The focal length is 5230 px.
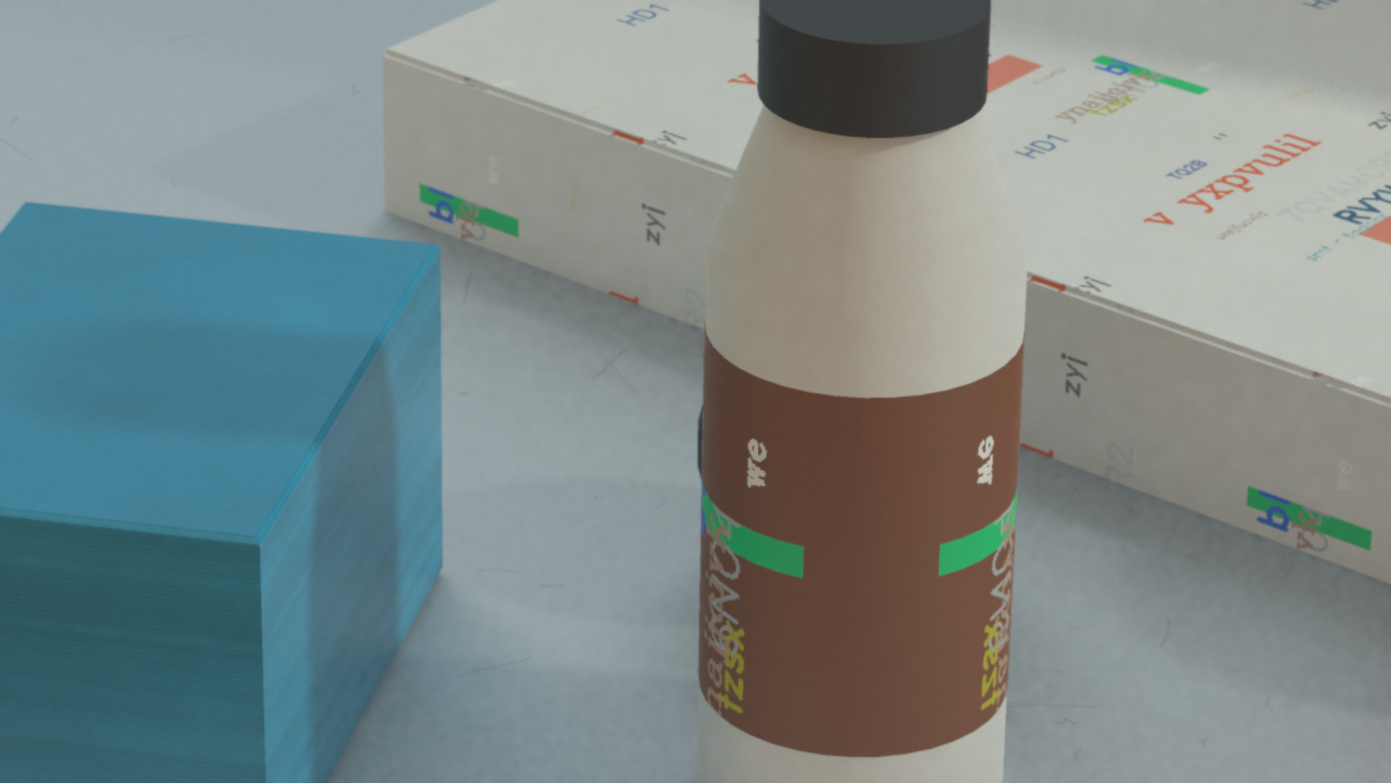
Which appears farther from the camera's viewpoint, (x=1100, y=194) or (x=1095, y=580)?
(x=1100, y=194)

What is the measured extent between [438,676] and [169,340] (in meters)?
0.065

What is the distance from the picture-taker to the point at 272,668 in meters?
0.686

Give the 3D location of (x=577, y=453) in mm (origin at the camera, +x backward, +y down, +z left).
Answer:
(-813, 10, 18)

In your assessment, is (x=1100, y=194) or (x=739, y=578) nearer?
(x=739, y=578)

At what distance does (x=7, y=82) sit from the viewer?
94.0 cm

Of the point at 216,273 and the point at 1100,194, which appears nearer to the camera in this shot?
the point at 216,273

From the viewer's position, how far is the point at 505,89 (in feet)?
2.840

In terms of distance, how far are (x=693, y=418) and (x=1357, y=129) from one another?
123 millimetres

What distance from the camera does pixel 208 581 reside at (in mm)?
677

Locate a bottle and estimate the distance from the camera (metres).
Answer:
(861, 409), 0.679 metres

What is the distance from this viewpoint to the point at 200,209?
35.14 inches

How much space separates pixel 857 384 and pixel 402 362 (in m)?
0.088

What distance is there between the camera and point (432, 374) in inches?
29.85

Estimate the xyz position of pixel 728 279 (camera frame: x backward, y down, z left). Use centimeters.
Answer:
(-68.2, -1.5, -0.4)

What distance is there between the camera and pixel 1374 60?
0.883 m

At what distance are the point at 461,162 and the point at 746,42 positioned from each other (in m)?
0.053

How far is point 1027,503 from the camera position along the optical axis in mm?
801
